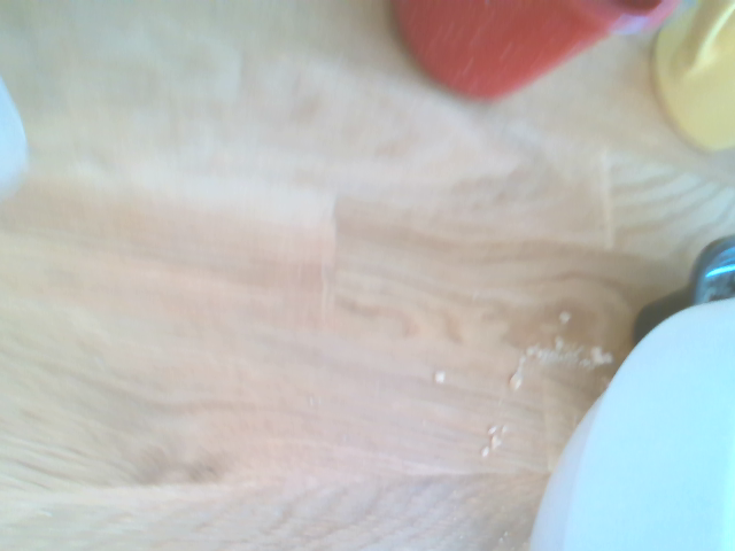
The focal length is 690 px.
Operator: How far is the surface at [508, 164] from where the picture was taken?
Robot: around 12.0 inches
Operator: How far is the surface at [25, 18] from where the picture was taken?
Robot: around 8.3 inches
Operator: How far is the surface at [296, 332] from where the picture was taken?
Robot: around 9.5 inches
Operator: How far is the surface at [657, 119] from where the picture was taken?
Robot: around 14.3 inches
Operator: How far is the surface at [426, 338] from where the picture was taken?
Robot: around 10.5 inches
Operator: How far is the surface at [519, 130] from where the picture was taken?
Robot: around 12.2 inches
